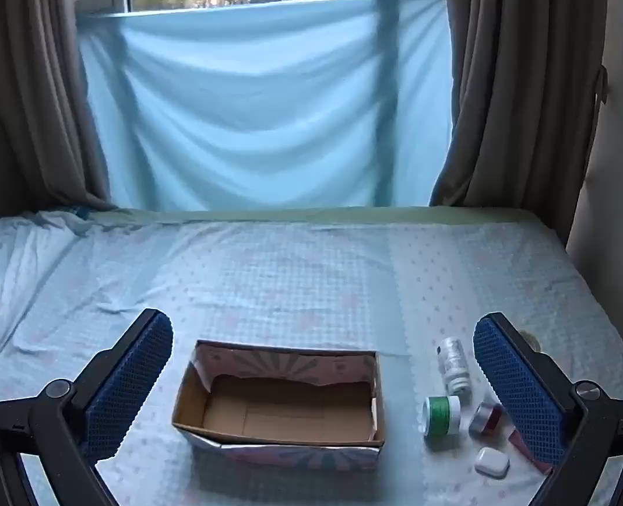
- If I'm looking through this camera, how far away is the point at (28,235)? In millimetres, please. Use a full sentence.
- Relative to the camera, the point at (28,235) sits at a depth of 839mm.
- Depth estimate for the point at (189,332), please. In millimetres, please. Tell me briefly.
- The depth of the point at (189,332) is 693mm.
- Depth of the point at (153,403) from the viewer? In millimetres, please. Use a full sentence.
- The camera sees the point at (153,403) at a depth of 565mm.
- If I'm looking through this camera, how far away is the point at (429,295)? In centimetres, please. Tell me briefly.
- The point at (429,295) appears at a camera distance of 73.1cm.
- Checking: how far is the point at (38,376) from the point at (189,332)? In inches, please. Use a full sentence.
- In the real scene, the point at (38,376) and the point at (189,332) are separated by 15.0in, point to point.
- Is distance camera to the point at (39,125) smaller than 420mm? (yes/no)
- no
